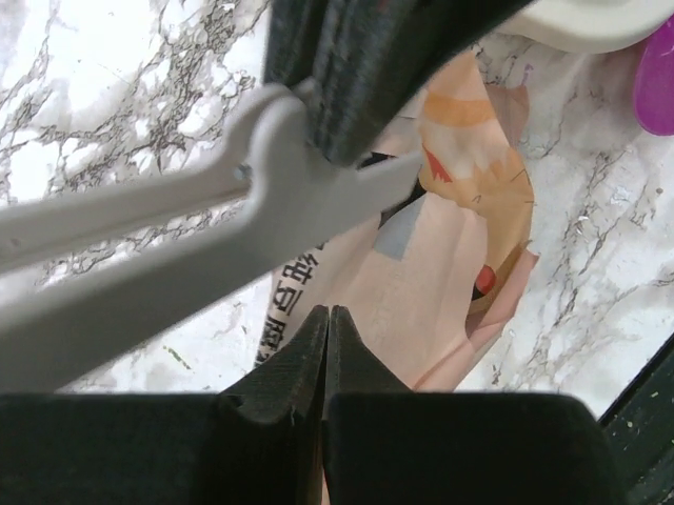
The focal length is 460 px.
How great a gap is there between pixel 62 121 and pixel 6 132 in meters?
0.049

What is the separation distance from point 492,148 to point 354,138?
156 millimetres

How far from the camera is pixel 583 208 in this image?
31.3cm

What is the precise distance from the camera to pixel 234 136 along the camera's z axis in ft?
0.259

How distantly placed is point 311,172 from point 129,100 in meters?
0.317

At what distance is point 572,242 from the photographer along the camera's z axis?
314mm

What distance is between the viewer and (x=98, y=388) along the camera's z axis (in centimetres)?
36.5

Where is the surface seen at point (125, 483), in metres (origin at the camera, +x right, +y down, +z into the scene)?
(-0.014, 0.015, 0.031)

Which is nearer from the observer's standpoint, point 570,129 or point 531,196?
point 531,196

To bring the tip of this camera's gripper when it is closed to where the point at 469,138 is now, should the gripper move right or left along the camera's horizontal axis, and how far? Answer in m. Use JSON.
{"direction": "right", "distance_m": 0.067}

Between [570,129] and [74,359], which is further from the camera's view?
[570,129]

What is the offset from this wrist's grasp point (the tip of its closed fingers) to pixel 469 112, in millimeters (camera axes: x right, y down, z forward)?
(67, -90, 73)

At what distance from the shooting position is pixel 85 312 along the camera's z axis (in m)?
0.068

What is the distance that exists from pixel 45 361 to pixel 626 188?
13.74 inches

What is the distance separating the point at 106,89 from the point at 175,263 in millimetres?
341

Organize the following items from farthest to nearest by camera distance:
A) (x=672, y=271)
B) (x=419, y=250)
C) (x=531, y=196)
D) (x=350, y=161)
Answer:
(x=672, y=271) > (x=531, y=196) > (x=419, y=250) > (x=350, y=161)

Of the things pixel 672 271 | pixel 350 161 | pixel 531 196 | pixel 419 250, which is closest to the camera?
pixel 350 161

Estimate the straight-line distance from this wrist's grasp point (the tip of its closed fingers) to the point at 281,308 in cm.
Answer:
2.5

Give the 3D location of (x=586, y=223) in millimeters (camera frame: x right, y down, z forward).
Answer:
(175, -20, 313)

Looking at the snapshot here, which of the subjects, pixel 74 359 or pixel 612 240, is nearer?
pixel 74 359

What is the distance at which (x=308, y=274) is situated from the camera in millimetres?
168

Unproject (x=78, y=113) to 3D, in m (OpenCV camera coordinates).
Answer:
(-0.201, -0.109, 0.361)

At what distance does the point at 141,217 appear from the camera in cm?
6.5

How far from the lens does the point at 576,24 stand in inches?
9.07

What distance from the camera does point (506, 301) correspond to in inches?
8.67

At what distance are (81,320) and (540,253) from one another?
1.013ft

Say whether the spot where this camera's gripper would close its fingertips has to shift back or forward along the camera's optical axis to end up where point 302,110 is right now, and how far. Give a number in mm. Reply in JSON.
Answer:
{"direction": "back", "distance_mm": 65}
